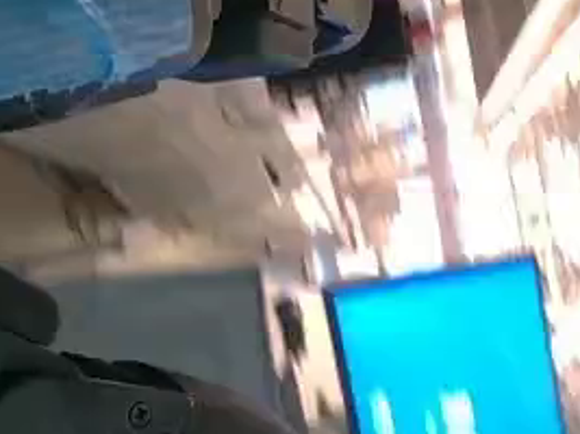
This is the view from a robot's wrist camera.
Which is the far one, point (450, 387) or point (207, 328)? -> point (450, 387)
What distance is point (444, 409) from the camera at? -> 1.44 m
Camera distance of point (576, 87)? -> 5.35 m
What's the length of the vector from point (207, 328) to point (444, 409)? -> 0.48 m
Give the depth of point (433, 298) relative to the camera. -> 1.46 m
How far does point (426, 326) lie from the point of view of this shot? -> 1.46 m
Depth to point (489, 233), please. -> 5.39 m
